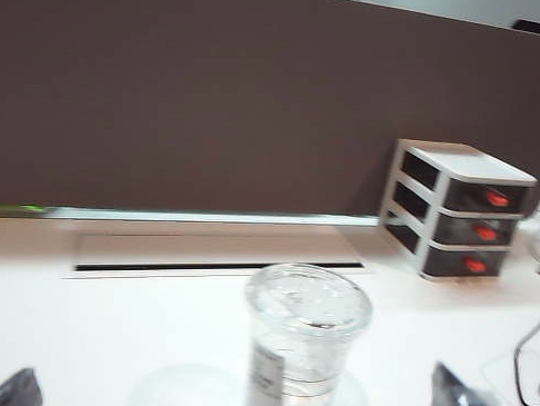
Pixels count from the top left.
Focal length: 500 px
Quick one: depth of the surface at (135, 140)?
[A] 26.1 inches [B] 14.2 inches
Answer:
[A]
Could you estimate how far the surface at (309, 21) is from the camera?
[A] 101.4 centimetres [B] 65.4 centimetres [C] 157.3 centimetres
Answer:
[B]
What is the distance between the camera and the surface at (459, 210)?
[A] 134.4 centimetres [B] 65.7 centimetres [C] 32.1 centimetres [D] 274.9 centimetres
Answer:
[B]
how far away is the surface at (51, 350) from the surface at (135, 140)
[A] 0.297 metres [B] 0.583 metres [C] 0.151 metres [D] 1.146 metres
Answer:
[A]
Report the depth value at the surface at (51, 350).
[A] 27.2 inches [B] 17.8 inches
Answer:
[B]
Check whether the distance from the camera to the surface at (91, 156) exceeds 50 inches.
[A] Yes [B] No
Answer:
[B]
